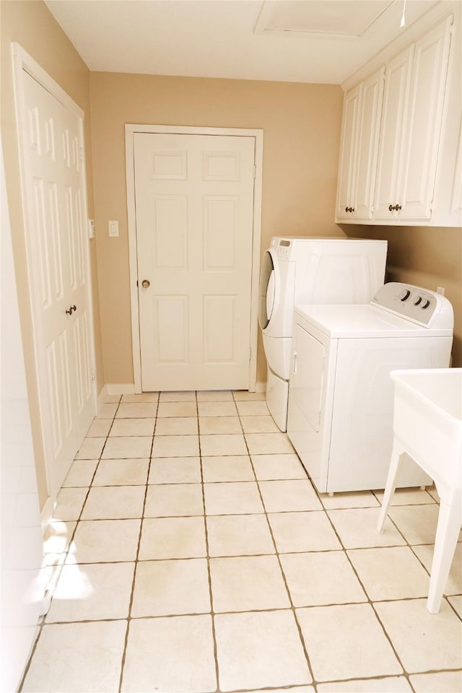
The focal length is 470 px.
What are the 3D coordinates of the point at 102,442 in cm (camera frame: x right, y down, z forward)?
(-84, 63, 302)

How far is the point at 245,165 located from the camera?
11.4 feet

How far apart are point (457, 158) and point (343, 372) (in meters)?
1.11

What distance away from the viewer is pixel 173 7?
7.36ft

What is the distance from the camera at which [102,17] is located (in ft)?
7.80

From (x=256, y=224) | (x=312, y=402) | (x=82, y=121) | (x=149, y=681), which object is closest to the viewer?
(x=149, y=681)

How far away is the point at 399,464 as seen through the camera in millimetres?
2035

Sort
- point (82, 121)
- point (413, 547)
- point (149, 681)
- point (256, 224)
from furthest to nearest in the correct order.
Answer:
1. point (256, 224)
2. point (82, 121)
3. point (413, 547)
4. point (149, 681)

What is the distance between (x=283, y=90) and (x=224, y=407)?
93.9 inches

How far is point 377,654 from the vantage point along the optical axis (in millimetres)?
1579

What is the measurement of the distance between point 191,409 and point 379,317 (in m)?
1.61

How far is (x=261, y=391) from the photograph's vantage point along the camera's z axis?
3.93m

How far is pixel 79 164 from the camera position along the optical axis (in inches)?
118

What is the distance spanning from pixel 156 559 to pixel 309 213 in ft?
8.87

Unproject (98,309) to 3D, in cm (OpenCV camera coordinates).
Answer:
(-102, -29, 358)

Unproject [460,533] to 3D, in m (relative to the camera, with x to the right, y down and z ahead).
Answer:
(1.09, 0.89, 2.21)

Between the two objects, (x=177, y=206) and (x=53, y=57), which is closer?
(x=53, y=57)

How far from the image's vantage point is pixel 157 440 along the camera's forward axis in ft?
10.0

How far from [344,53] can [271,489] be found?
8.48 ft

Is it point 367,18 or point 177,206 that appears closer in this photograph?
point 367,18

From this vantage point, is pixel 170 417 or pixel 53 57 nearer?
pixel 53 57

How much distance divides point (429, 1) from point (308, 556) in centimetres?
250

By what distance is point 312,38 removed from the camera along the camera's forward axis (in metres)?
2.53
